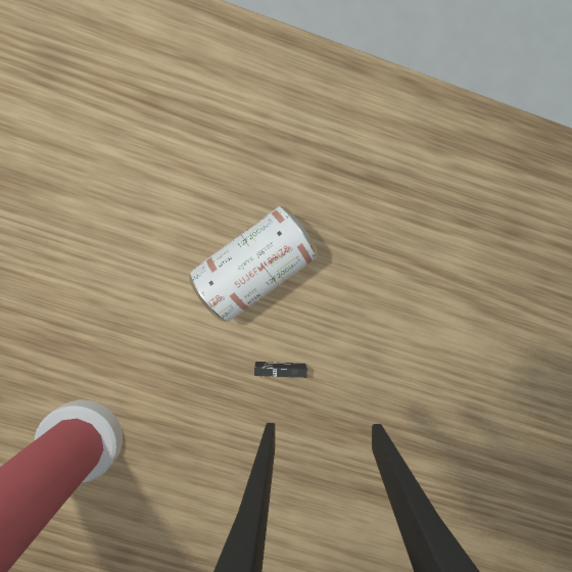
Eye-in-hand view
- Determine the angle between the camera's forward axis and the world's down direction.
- 5°
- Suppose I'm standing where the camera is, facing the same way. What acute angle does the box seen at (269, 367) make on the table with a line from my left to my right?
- 3°
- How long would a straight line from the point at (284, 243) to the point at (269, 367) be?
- 5.6 inches
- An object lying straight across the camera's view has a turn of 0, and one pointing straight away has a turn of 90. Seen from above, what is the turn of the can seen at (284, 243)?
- 36°
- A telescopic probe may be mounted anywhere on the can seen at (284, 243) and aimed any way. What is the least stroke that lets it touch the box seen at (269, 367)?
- 2.4 inches
